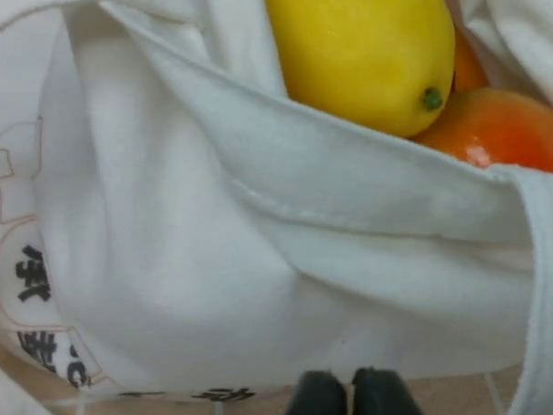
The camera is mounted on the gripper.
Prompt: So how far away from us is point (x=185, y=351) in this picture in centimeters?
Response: 20.5

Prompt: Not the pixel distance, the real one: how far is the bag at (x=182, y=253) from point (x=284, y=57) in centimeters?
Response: 7.6

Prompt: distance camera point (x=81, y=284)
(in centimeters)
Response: 21.8

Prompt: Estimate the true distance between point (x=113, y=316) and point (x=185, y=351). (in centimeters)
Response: 2.1

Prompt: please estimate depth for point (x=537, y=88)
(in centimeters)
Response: 27.5

